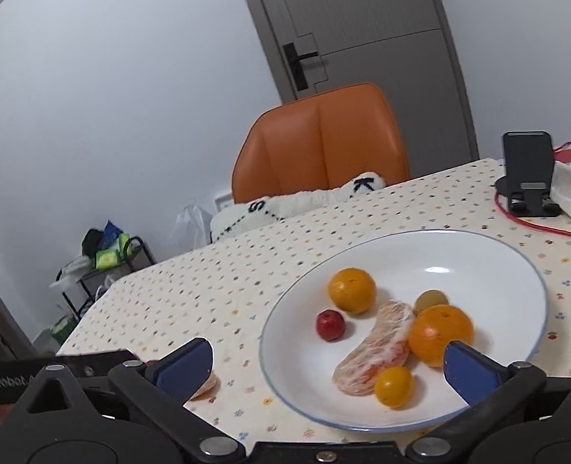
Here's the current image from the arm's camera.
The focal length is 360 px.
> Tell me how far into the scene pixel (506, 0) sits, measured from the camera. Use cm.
approx. 86.5 centimetres
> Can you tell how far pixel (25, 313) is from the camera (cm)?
approx. 229.2 centimetres
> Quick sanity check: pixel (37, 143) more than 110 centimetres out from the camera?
yes
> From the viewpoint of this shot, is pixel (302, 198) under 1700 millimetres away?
yes
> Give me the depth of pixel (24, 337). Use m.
approx. 2.220 metres
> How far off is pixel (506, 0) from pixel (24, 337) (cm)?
approx. 348.0 centimetres
